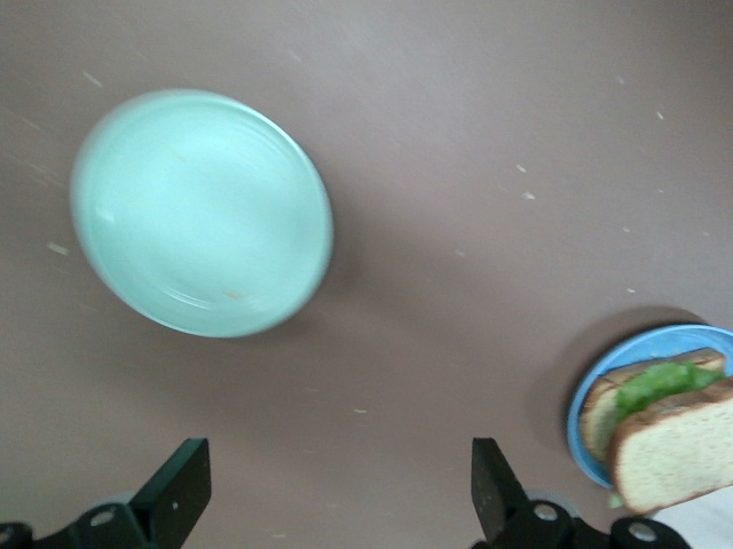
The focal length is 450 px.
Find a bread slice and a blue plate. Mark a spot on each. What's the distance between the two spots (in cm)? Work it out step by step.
Bread slice: pixel (670, 451), depth: about 39.6 cm
Blue plate: pixel (202, 211), depth: about 37.3 cm
Difference in the image plane: about 46.4 cm
Depth difference = 39.6 - 37.3 = 2.3 cm
Straight-line distance = sqrt(difference in the image plane^2 + depth difference^2) = sqrt(46.4^2 + 2.3^2) = 46.5 cm
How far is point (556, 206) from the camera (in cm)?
38.6
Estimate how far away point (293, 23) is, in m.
0.33
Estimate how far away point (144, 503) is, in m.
0.11
